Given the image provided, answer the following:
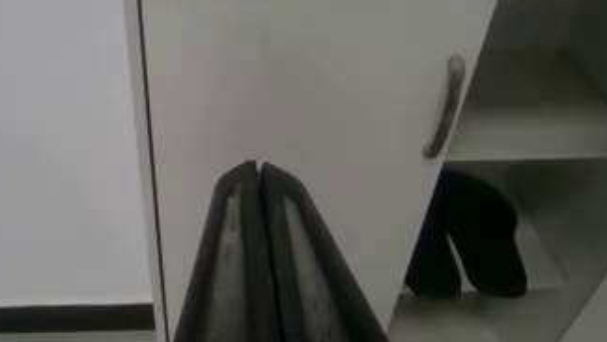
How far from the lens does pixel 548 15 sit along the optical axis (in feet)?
2.522

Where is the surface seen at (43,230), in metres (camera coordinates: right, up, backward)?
(-0.379, -0.085, -0.848)

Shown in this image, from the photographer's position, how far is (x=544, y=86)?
714mm

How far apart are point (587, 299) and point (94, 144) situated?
0.608 metres

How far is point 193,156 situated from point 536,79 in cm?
43.8

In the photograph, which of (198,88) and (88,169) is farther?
(88,169)

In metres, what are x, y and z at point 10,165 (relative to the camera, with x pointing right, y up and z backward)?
(-0.388, 0.009, -0.766)

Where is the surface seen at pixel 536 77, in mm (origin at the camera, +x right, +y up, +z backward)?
(252, 102, -733)

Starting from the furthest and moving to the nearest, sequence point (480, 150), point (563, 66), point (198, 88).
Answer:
point (563, 66) > point (480, 150) > point (198, 88)

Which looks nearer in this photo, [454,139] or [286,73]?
[286,73]

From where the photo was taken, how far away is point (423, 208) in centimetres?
55.5

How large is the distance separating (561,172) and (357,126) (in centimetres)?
40.0

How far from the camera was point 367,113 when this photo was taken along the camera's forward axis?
473 mm

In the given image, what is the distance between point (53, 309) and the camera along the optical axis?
94.7cm

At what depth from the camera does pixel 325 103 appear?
459 millimetres

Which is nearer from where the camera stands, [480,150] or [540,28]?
[480,150]

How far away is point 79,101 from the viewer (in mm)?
724

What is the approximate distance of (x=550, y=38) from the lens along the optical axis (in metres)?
0.784

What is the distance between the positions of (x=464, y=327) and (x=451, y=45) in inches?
24.02

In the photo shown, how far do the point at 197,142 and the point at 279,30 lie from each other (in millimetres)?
104

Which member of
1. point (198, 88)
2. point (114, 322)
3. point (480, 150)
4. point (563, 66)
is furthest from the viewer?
point (114, 322)

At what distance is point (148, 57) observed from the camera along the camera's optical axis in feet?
1.313

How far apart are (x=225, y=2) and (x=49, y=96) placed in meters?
0.411
